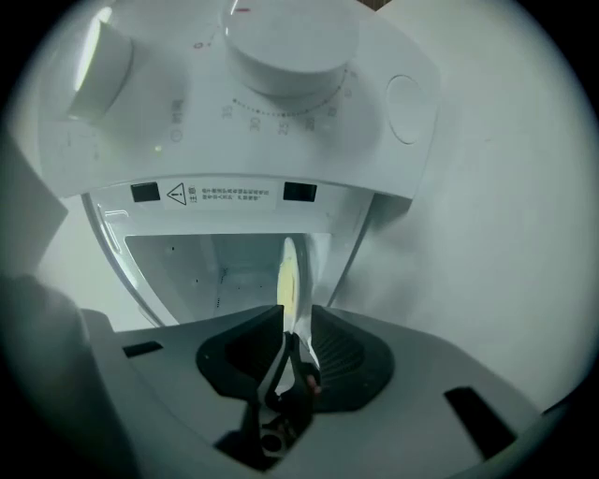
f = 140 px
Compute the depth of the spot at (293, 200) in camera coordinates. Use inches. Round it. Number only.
4
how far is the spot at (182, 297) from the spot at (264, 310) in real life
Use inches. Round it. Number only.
7
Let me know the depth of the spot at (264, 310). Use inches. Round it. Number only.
3
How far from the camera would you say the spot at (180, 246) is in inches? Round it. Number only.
8
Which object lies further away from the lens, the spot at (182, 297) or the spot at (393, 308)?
spot at (182, 297)
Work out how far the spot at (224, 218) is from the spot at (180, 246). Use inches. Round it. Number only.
8
